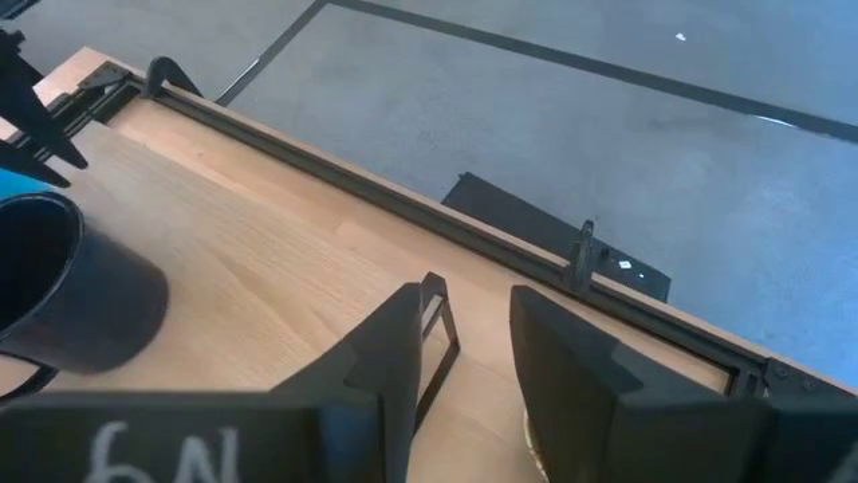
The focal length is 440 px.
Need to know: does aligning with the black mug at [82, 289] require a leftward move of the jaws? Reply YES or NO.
YES.
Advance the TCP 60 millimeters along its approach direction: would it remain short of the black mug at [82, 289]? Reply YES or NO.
YES.
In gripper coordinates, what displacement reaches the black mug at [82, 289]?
Left by 210 millimeters / down by 57 millimeters / forward by 127 millimeters.
